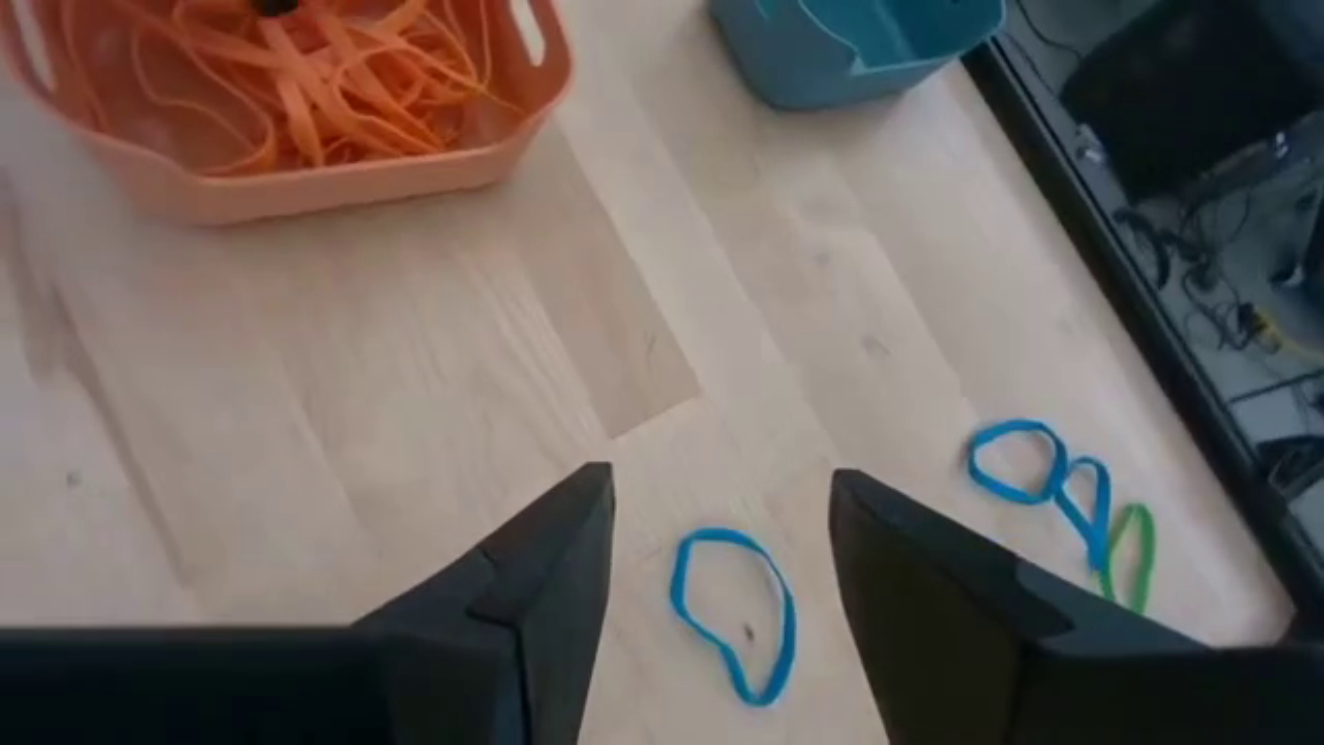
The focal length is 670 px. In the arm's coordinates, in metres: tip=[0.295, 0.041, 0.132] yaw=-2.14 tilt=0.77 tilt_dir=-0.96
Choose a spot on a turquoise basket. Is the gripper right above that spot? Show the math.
Turquoise basket: at (830, 52)
Where the gripper would land: (552, 558)
Error right in the image ≈ 0.107 m
Error up in the image ≈ 0.224 m
Image right, in the arm's axes = (cos(yaw), sin(yaw)) = (cos(-2.14), sin(-2.14)) = (-0.539, -0.842)
Image up, in the arm's axes = (-sin(yaw), cos(yaw)) = (0.842, -0.539)
Move = error right * image right + error up * image up = 0.107 * (-0.539, -0.842) + 0.224 * (0.842, -0.539) = (0.131, -0.211) m
Target = tip + move = (0.295, 0.041) + (0.131, -0.211) = (0.426, -0.170) m
Length of the move = sqrt(0.131^2 + (-0.211)^2) = 0.248 m
Lined up (within 0.02 m)? 0.248 >= 0.02, so no
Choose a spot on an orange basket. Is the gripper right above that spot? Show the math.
Orange basket: at (154, 168)
Where the gripper would land: (552, 558)
Error right in the image ≈ -0.126 m
Error up in the image ≈ 0.095 m
Image right, in the arm's axes = (cos(yaw), sin(yaw)) = (cos(-2.14), sin(-2.14)) = (-0.539, -0.842)
Image up, in the arm's axes = (-sin(yaw), cos(yaw)) = (0.842, -0.539)
Move = error right * image right + error up * image up = -0.126 * (-0.539, -0.842) + 0.095 * (0.842, -0.539) = (0.148, 0.055) m
Target = tip + move = (0.295, 0.041) + (0.148, 0.055) = (0.443, 0.096) m
Length of the move = sqrt(0.148^2 + 0.055^2) = 0.158 m
Lined up (within 0.02 m)? 0.158 >= 0.02, so no
